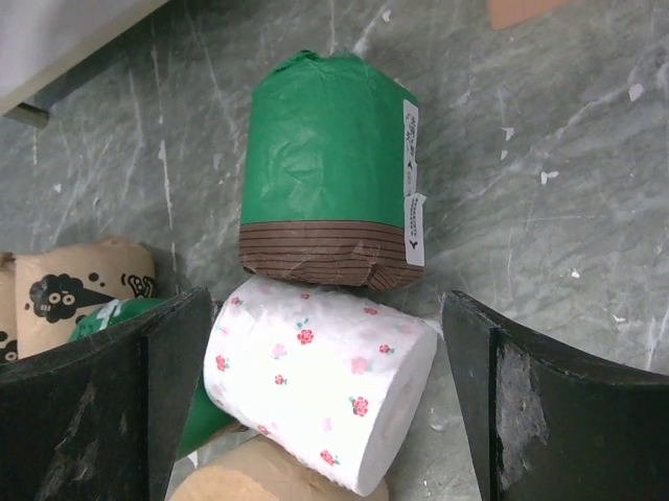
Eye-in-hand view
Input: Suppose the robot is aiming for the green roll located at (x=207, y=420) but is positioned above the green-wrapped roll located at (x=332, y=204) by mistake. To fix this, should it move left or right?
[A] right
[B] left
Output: B
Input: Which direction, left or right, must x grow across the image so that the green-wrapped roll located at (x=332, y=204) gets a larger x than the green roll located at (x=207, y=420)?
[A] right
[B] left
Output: A
